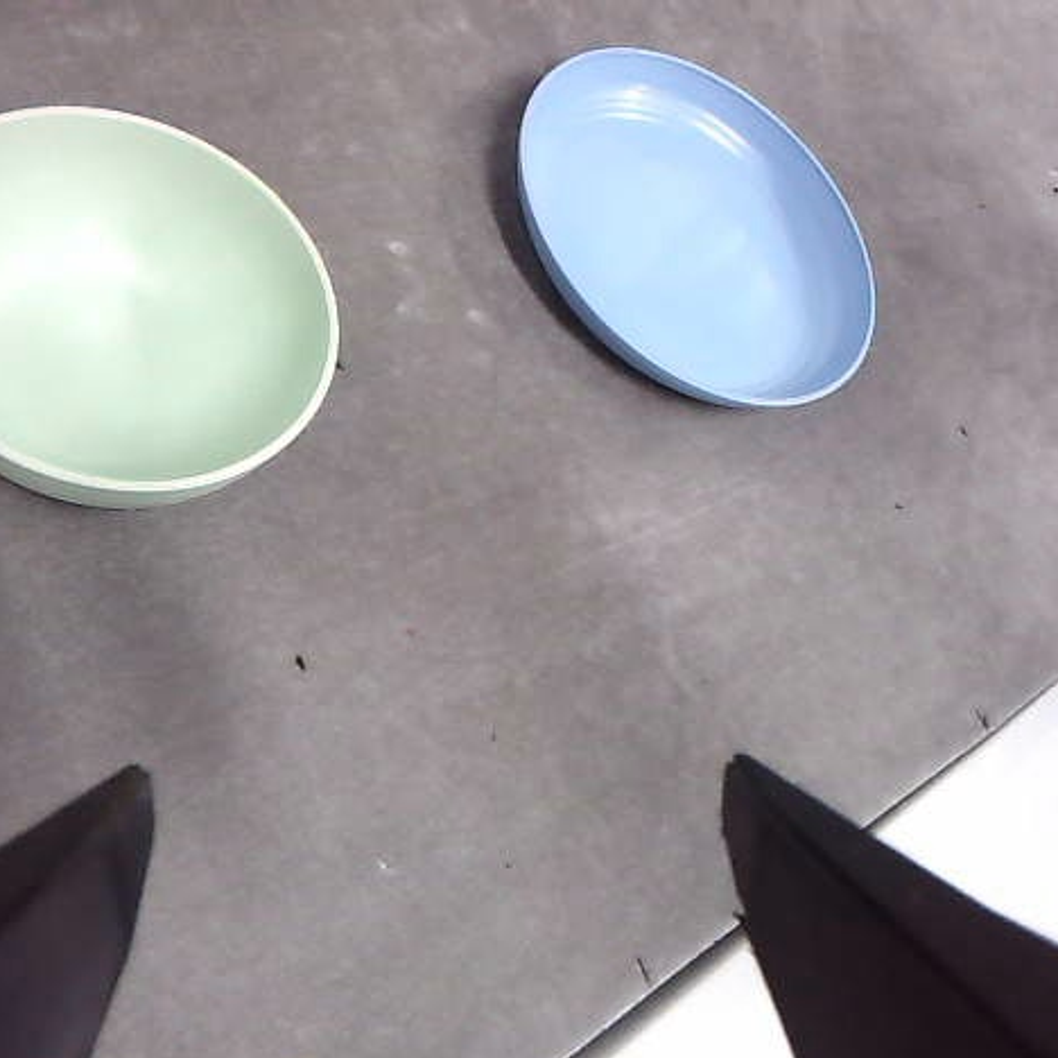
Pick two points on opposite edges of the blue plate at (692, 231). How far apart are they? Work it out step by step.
True size ≈ 19.9 cm
Edges: (542, 81), (843, 381)
Size in the image = √((843 - 542)² + (381 - 81)²) = 425 px
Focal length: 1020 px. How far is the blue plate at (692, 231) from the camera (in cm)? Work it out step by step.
Distance = focal length × true size / size in the image = 1020 × 19.9 / 425 = 47.8 cm
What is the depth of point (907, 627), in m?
0.477
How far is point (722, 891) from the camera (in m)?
0.385
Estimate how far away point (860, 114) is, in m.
0.628
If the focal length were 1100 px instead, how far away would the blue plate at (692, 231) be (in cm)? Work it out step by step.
Distance = focal length × true size / size in the image = 1100 × 19.9 / 425 = 51.5 cm
